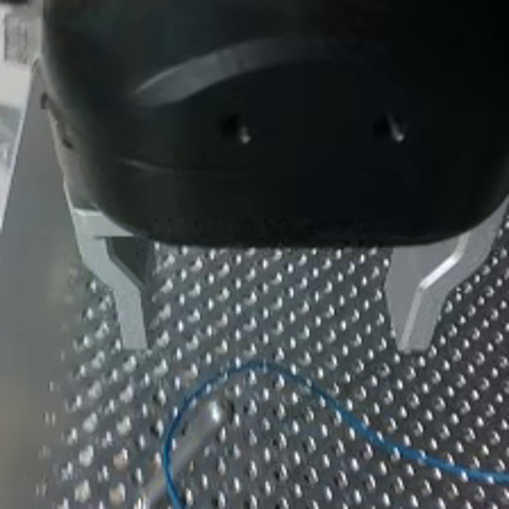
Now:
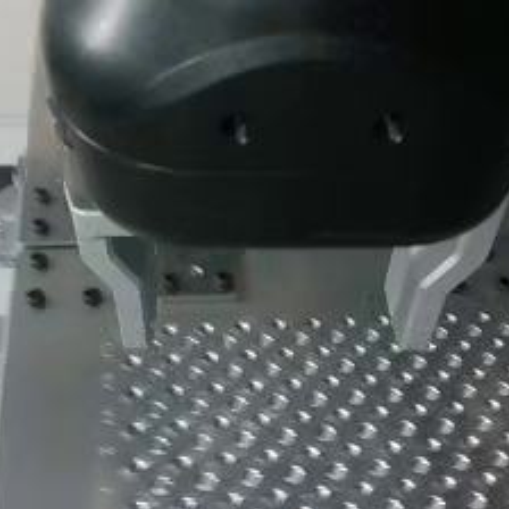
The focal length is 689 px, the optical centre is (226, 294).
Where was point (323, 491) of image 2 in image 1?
[209, 278]
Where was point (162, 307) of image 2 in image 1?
hidden
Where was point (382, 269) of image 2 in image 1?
hidden
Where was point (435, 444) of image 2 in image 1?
[289, 268]
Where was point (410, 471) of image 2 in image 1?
[267, 279]
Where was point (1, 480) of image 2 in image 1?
[7, 222]
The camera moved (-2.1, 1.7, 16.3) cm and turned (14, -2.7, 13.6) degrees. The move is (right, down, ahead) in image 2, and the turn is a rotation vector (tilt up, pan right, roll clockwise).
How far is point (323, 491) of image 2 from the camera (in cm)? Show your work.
In image 1: (209, 278)
Lens distortion: small
Without the rotation = (209, 278) rotated by (-14, 2.7, -13.6) degrees = (258, 448)
Parallax in x = 258 - 323 = -65 px
Pixels from centre = 258 - 226 = 32 px
Depth = (focal length × move right - pixels from centre × move ahead) / parallax = (689 × (-2.1) - 32 × 16.3) / (-65) = (-1446.9 - 521.6) / (-65) = -1968.5 / (-65) = 30.3 cm
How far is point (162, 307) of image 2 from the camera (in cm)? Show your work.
In image 1: hidden, so can't triangulate
Depth by eye ≈ 37.6 cm
